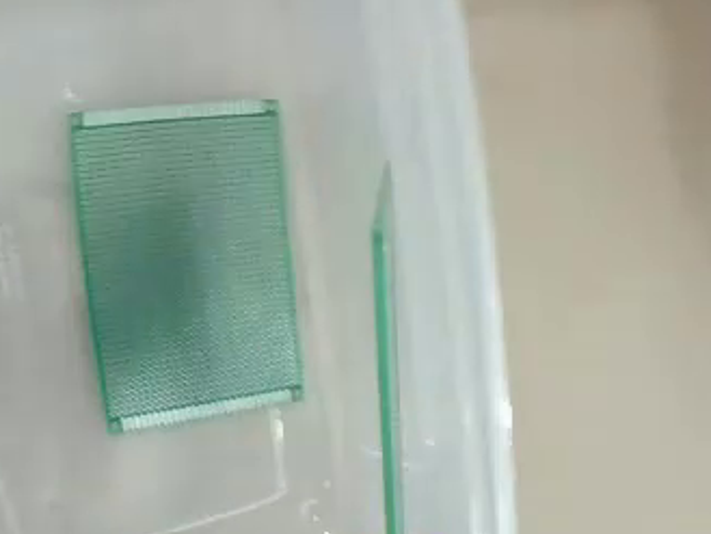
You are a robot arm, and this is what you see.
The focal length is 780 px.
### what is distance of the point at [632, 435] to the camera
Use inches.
15.1 in

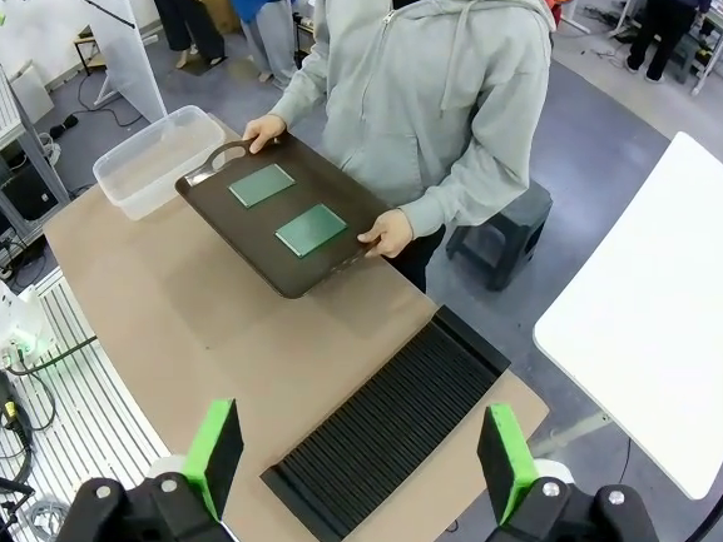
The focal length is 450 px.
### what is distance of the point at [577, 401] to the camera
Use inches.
67.8 in

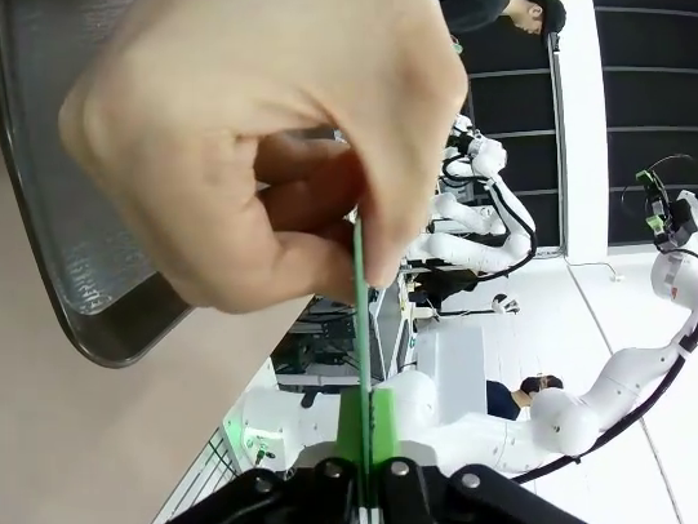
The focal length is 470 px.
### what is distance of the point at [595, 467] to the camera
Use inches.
107.2 in

